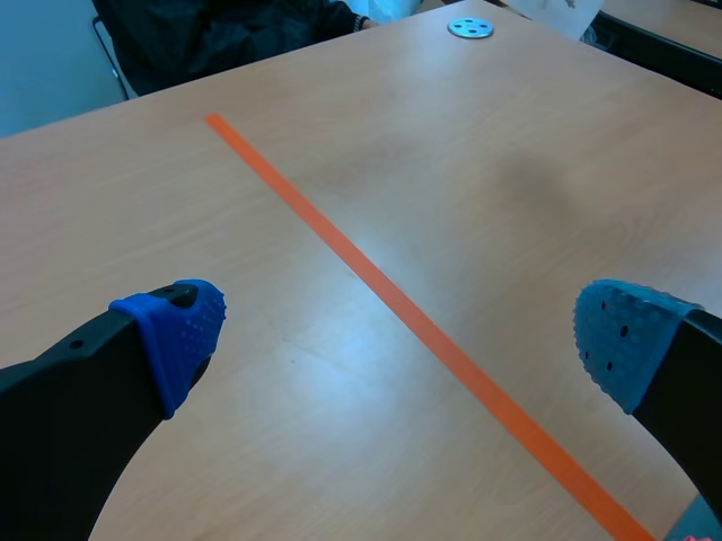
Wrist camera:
[request] What's the camera's distance to the point at <34, 395>? A rough figure will do.
[reply] Approximately 62 mm
[request] I'd like the distance from the camera to the point at <230, 200>. A rough figure will do.
[reply] Approximately 442 mm
[request] From the camera, how far is the point at <406, 95>? A rough figure will do.
[reply] Approximately 570 mm
